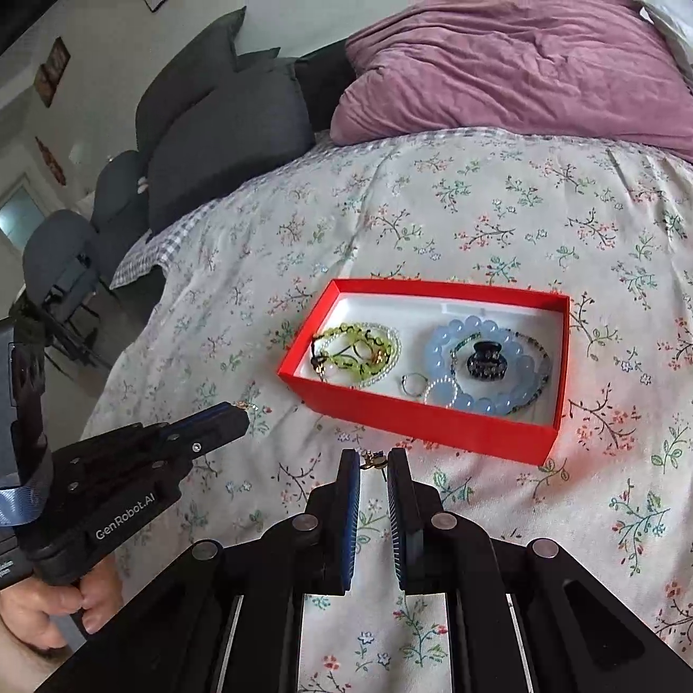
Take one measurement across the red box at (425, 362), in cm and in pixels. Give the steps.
Actual span ≈ 10.6 cm
Opposite edges: (410, 436), (443, 282)
Span in the image = √((443 − 410)² + (436 − 282)²) = 157 px
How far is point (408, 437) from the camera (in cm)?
22.0
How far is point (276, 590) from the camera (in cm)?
5.4
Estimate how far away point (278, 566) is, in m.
0.061
